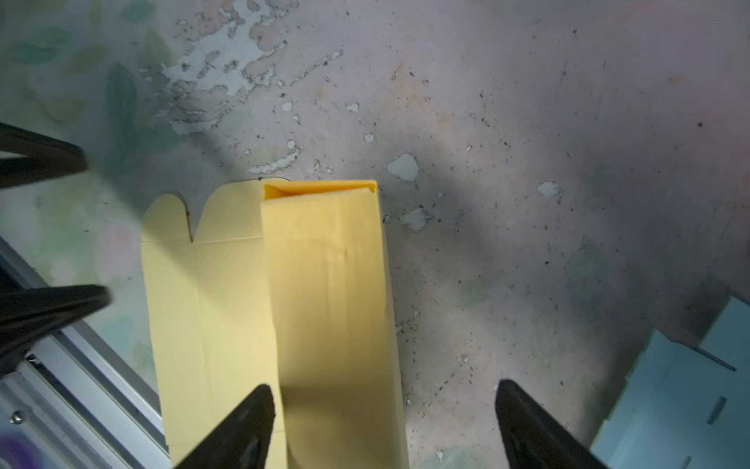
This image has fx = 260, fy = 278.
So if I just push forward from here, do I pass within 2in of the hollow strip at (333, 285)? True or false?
True
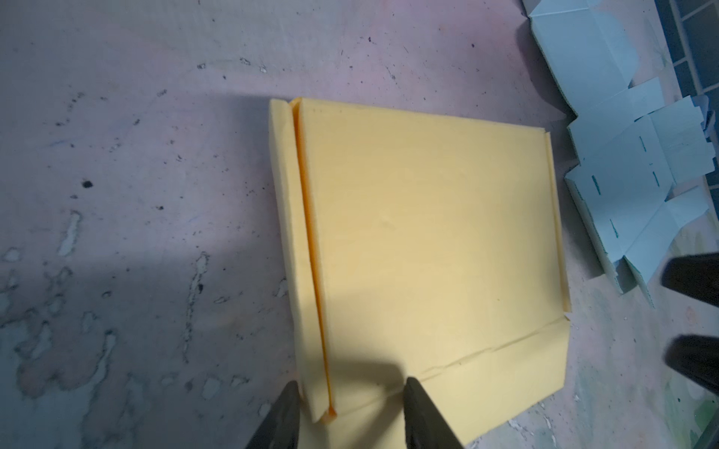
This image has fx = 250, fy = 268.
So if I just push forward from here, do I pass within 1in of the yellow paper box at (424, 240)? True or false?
False
